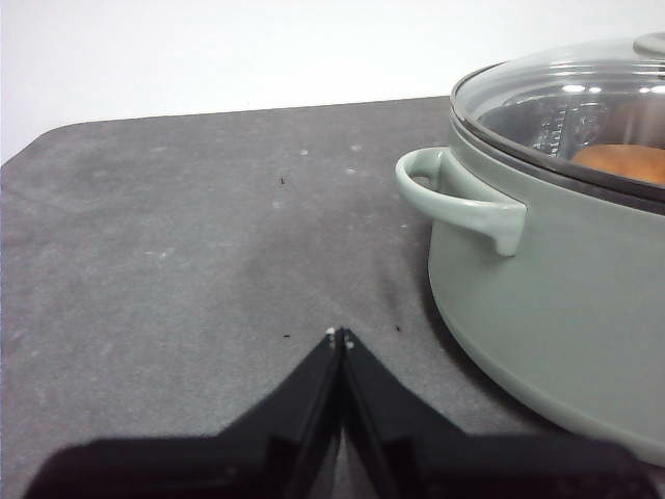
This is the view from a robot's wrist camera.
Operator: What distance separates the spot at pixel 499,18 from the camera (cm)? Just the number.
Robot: 70.9
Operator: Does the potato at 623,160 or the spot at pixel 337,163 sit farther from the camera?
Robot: spot at pixel 337,163
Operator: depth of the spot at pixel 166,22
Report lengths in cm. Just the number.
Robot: 66.8
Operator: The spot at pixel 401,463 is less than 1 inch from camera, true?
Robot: No.
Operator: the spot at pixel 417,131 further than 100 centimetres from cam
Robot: No.
